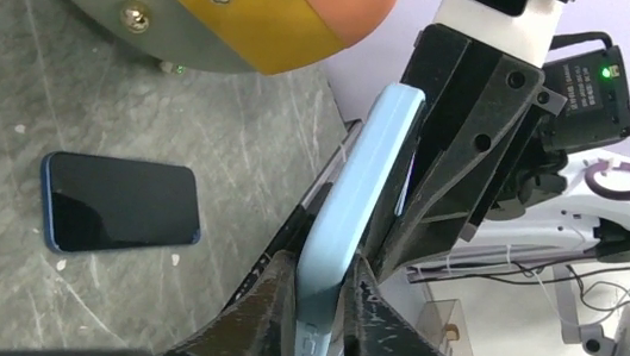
<question>The spot at pixel (410, 198) and the spot at pixel (455, 268): how much farther off is the second one? (in cm) A rough figure will do. Format: JSON</question>
<answer>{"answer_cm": 69}</answer>
<question>Distance of the spot at pixel (176, 125) from the lens? (in cm) A rough figure will do. Format: JSON</question>
<answer>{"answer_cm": 49}</answer>
<question>What's the range from the camera to the spot at pixel (167, 329)? (in cm) A rough figure will do. Format: JSON</question>
<answer>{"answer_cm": 43}</answer>
<question>Say the depth of the spot at pixel (216, 41). (in cm) A rough figure will do. Format: JSON</question>
<answer>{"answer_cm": 41}</answer>
